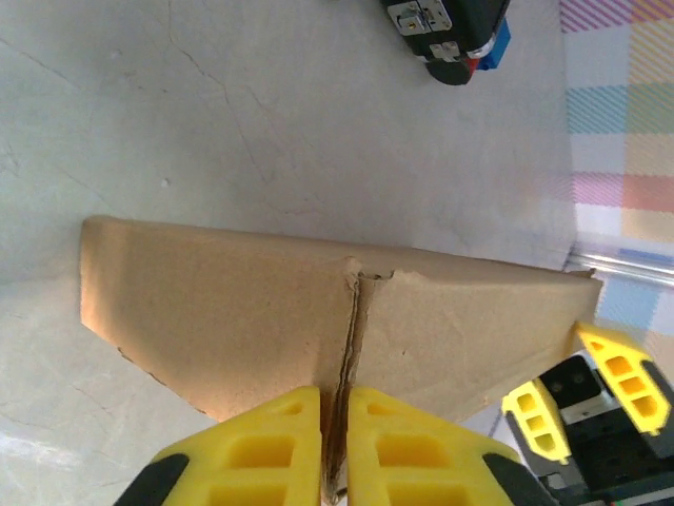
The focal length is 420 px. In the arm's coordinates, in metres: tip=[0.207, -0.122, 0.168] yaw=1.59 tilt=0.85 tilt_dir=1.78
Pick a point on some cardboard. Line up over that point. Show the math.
Cardboard: pixel (237, 318)
Where the gripper would land: (241, 357)
Gap right in the image ≈ 0.001 m
Gap up in the image ≈ 0.011 m
Image right, in the arm's axes = (cos(yaw), sin(yaw)) = (cos(1.59), sin(1.59)) = (-0.019, 1.000)
Image up, in the arm's axes = (-sin(yaw), cos(yaw)) = (-1.000, -0.019)
Move = gap right · image right + gap up · image up = 0.001 · (-0.019, 1.000) + 0.011 · (-1.000, -0.019) = (-0.011, 0.001) m
Target = tip + move = (0.207, -0.122) + (-0.011, 0.001) = (0.196, -0.121) m
Distance to move = √((-0.011)² + 0.001²) = 0.011 m
Already lined up (within 0.02 m)? 0.011 < 0.02, so yes
